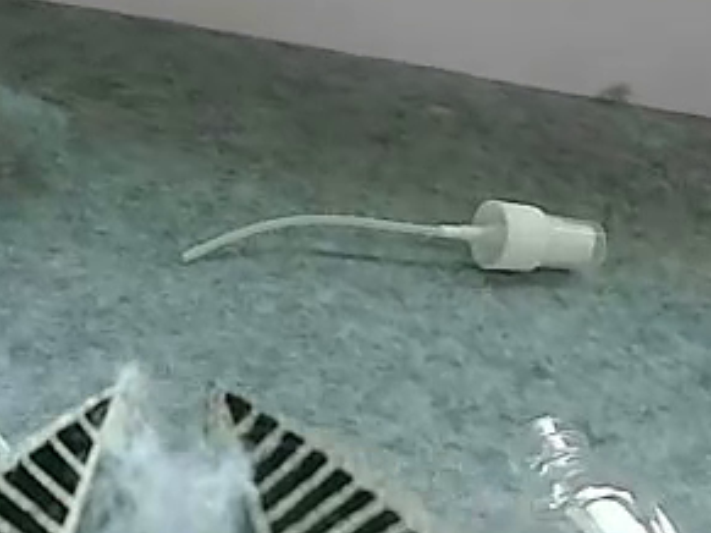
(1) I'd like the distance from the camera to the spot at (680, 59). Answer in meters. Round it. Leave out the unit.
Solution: 0.51
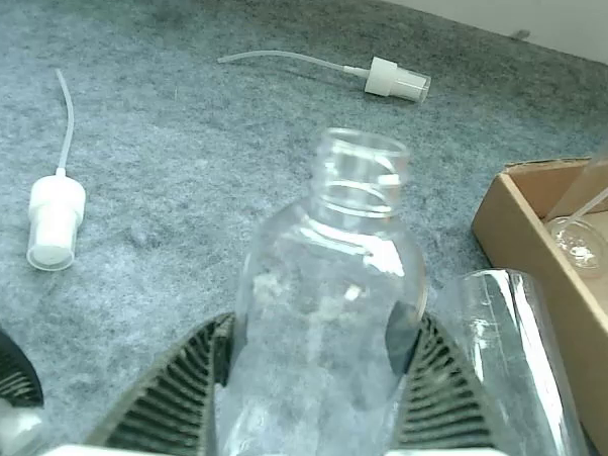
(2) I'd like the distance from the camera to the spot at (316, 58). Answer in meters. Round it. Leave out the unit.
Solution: 0.34
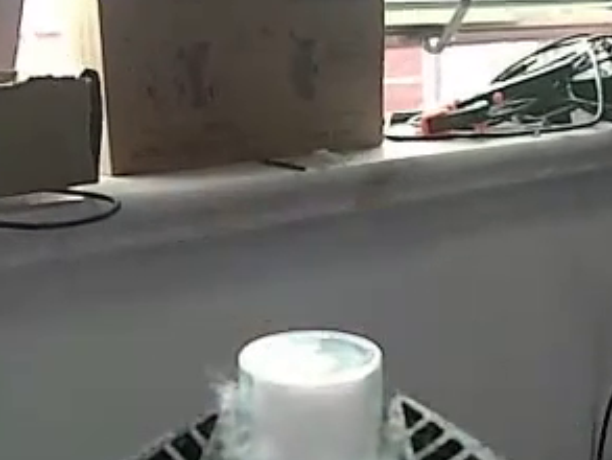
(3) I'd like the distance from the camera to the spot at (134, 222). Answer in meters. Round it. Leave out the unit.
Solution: 0.48
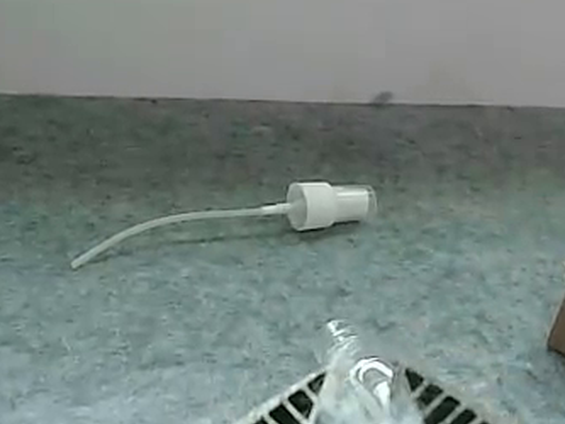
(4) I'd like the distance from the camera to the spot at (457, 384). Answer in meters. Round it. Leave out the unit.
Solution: 0.30
